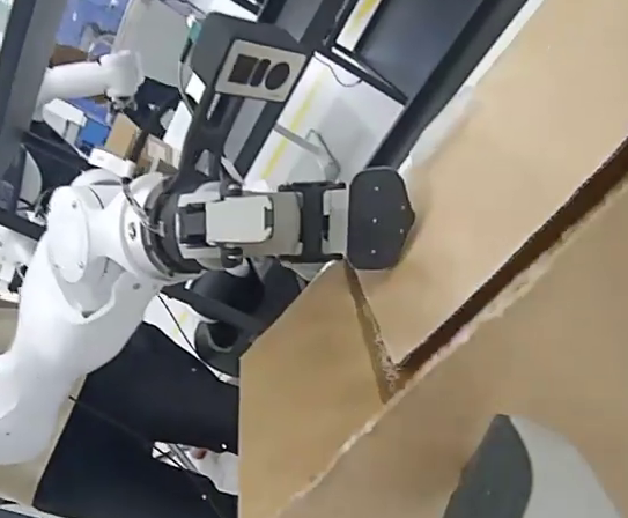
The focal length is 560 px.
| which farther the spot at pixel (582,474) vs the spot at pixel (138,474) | the spot at pixel (138,474) |
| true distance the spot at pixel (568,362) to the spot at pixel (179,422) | 95 cm |
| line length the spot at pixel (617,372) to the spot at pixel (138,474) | 92 cm |
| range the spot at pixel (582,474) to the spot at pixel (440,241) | 26 cm |
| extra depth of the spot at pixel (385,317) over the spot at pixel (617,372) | 24 cm |
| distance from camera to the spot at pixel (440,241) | 34 cm |
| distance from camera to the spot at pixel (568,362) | 11 cm |
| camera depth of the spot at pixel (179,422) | 96 cm |
